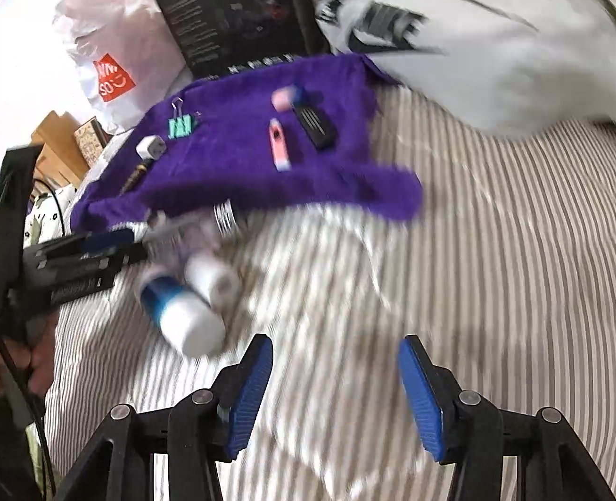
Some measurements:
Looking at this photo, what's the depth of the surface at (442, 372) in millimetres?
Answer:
Somewhere near 82 millimetres.
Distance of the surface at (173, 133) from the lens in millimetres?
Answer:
The surface at (173, 133) sits about 343 millimetres away.
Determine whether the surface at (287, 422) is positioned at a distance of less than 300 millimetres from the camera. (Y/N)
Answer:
Y
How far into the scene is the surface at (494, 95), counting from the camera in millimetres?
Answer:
Roughly 175 millimetres from the viewpoint.
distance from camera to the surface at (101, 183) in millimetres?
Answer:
Estimated at 306 millimetres.
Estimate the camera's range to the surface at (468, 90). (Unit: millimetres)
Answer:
Its depth is about 193 millimetres.
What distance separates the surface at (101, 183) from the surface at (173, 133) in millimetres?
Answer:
Looks like 119 millimetres.
